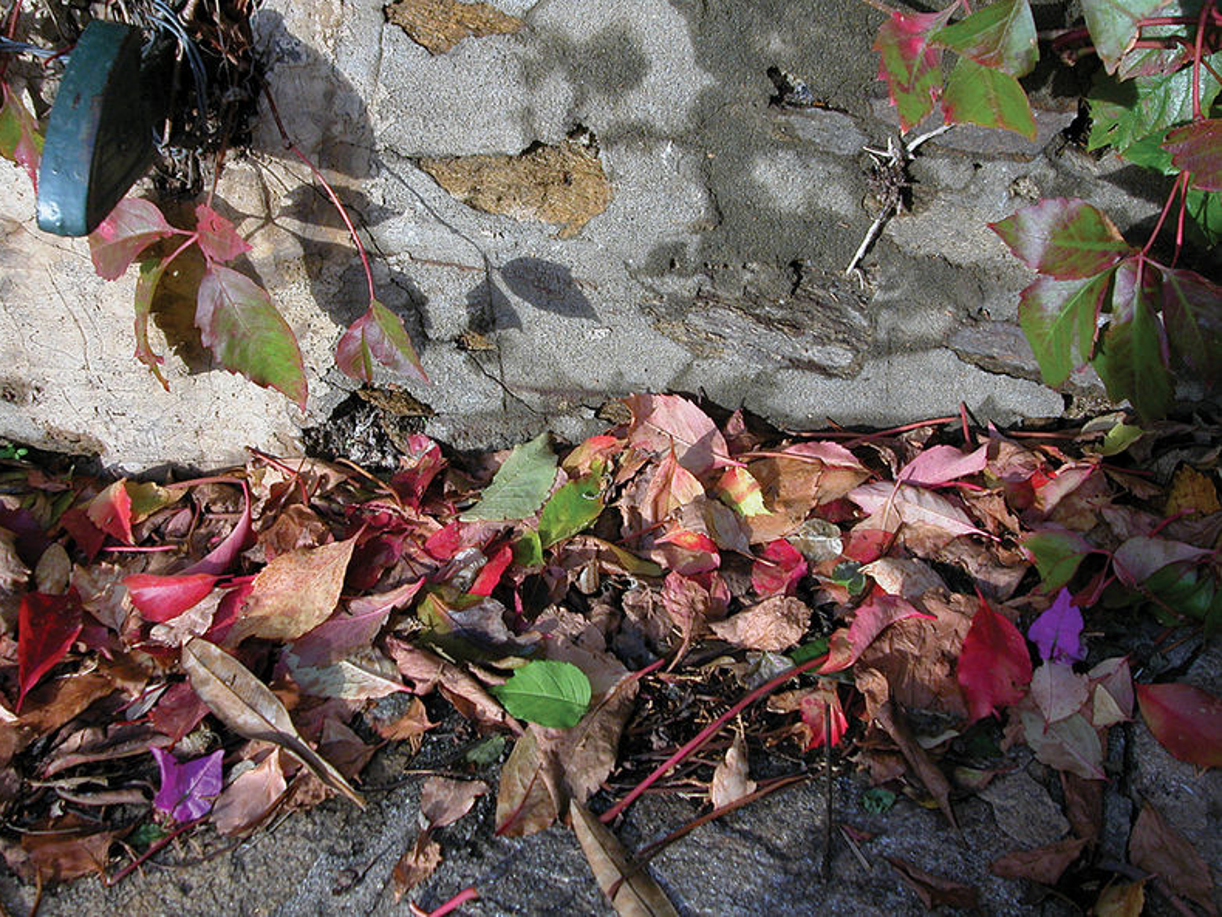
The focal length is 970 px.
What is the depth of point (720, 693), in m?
0.551
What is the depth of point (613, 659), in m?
0.558
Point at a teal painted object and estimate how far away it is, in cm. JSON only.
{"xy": [96, 130], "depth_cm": 45.2}
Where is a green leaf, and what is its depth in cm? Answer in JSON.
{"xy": [1134, 348], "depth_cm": 53.5}
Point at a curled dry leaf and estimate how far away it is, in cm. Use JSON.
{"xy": [254, 709], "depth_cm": 53.1}
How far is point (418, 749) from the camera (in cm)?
52.9
